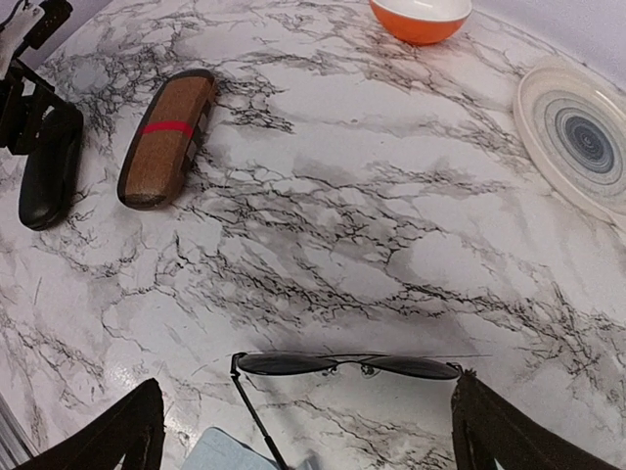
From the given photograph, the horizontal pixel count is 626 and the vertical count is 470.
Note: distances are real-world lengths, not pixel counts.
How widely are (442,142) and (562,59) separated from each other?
0.881ft

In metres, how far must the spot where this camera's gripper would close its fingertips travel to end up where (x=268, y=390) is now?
0.132

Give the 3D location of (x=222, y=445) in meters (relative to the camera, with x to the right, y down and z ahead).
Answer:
(-0.057, 0.146, 0.197)

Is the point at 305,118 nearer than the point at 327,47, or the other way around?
the point at 305,118

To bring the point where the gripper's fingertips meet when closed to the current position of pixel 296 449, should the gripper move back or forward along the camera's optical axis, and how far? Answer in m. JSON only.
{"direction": "forward", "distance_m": 0.099}

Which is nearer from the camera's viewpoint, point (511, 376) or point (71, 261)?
point (511, 376)

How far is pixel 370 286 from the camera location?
0.761ft

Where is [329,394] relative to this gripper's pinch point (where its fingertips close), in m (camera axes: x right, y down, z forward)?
(0.015, 0.055, 0.112)

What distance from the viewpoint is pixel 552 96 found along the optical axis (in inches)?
10.80

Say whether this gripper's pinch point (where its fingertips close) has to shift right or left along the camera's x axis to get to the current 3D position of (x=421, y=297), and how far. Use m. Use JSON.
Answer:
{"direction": "right", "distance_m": 0.080}

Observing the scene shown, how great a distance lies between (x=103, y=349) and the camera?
0.757ft

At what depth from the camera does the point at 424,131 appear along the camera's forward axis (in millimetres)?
280

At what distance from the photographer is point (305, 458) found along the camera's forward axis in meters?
0.189

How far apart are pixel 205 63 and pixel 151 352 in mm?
313

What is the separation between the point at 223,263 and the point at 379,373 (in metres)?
0.137

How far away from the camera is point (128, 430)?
70 millimetres

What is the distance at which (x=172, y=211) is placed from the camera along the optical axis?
0.896ft

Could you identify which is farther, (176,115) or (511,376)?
(176,115)

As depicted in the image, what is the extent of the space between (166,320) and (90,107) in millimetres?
304

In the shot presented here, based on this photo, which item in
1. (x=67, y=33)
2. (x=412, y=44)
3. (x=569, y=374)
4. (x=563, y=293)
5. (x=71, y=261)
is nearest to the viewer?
(x=569, y=374)

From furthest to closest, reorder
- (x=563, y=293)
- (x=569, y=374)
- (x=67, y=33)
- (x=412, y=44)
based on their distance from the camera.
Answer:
(x=67, y=33)
(x=412, y=44)
(x=563, y=293)
(x=569, y=374)

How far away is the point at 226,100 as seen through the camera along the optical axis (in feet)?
1.044

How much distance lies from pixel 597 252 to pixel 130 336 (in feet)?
1.307

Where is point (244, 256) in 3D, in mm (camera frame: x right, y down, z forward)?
(-46, 18, 250)

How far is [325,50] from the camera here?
13.22 inches

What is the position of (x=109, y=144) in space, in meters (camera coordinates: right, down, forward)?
(-0.213, -0.096, 0.317)

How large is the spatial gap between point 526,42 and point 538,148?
22.1 cm
